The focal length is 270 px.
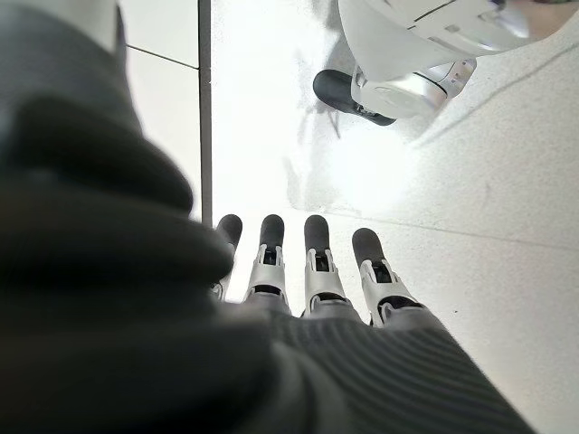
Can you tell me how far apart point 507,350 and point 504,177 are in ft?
1.321

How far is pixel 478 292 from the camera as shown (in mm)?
583

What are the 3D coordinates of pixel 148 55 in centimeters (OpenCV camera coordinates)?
(-17.9, -24.8, 40.5)

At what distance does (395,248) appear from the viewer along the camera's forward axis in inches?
24.08

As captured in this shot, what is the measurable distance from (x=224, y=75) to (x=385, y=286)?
0.620 meters

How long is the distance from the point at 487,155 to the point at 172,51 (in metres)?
0.598

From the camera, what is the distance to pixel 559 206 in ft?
1.612

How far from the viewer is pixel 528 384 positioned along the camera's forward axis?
2.009 feet

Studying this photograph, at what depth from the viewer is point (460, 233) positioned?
0.558 m

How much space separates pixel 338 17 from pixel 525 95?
1.174 ft

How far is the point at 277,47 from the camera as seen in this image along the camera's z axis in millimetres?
553

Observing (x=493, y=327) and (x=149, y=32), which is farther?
(x=493, y=327)

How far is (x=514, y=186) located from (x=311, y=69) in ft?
1.481

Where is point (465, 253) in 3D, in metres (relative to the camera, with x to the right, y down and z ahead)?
(0.418, 0.072, 0.567)

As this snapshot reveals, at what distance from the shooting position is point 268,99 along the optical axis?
589mm

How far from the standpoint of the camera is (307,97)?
0.570m

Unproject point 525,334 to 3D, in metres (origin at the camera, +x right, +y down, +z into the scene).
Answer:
(0.568, 0.253, 0.582)

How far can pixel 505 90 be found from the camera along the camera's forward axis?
46.4 cm

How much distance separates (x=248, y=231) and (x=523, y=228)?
581 mm
